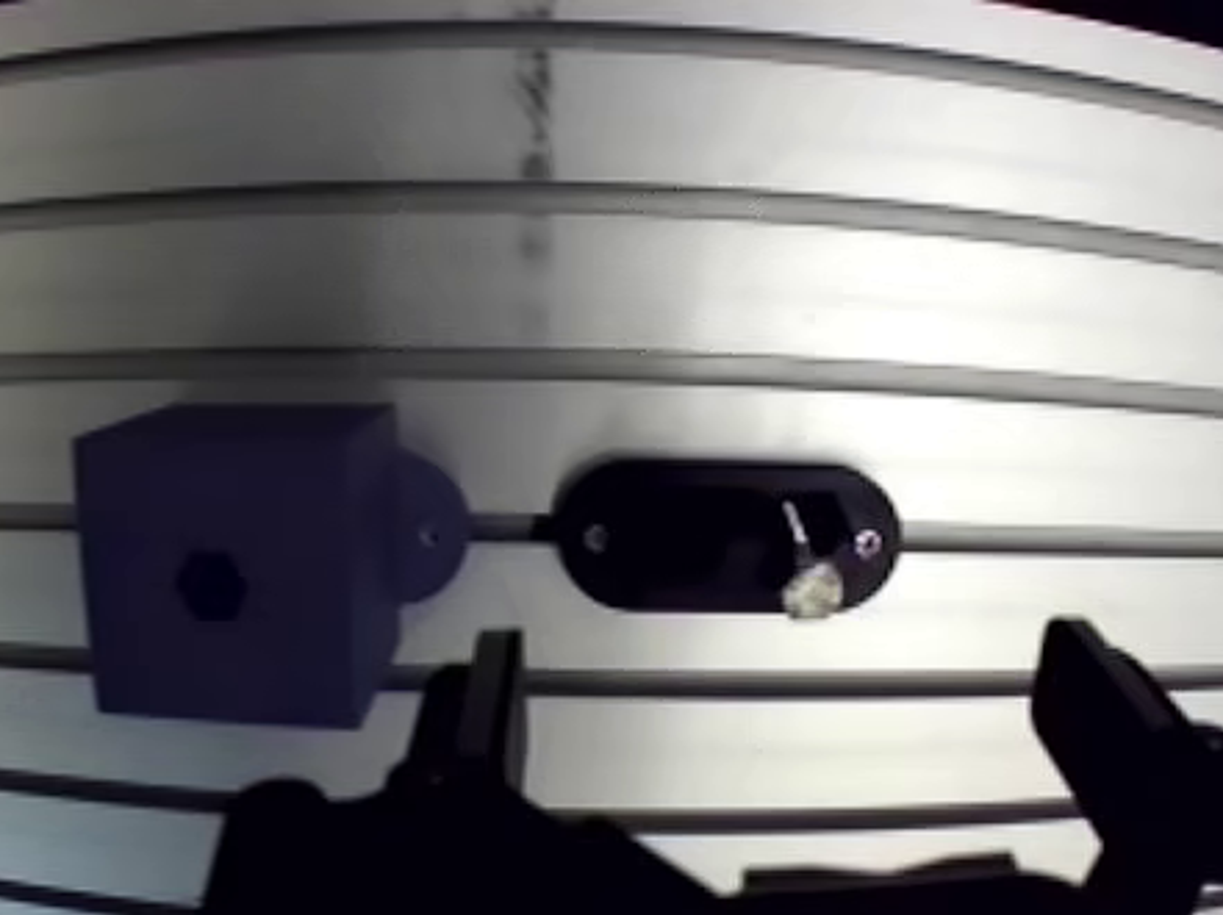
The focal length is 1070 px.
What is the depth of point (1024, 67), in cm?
29.6
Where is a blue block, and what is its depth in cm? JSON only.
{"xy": [262, 625], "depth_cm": 25.7}
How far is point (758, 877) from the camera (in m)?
0.353
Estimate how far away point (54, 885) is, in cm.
35.4
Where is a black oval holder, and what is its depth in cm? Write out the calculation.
Location: (664, 533)
Edges: (541, 530), (902, 542)
Size in the image = √((902 - 541)² + (542 - 530)²) = 361 px
Physical size ≈ 10.9 cm
Depth = focal length · physical size / size in the image = 1070 · 10.9 / 361 = 32.3 cm
